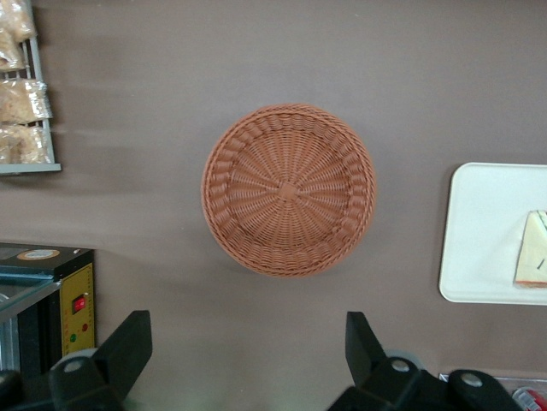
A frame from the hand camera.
Query: How far away from the viewer does the point at (x=252, y=336) sit?
Result: 0.658m
Query: Quick one: depth of the basket at (x=289, y=190)?
Result: 0.597m
Query: Camera distance of the point at (x=235, y=336)?
Result: 0.659m
Query: Camera distance of the tray at (x=483, y=231)?
Result: 0.617m
Query: So how far away from us is the sandwich at (x=532, y=261) in this picture?
Result: 0.625m
Query: Find the distance between the point at (x=531, y=240) and the camera.
Result: 0.619m
Query: Distance, the point at (x=235, y=336) to the tray at (x=483, y=231)?
Result: 0.516m
Query: What's the spatial distance between the sandwich at (x=532, y=261) and the basket at (x=289, y=190)?
Result: 0.481m
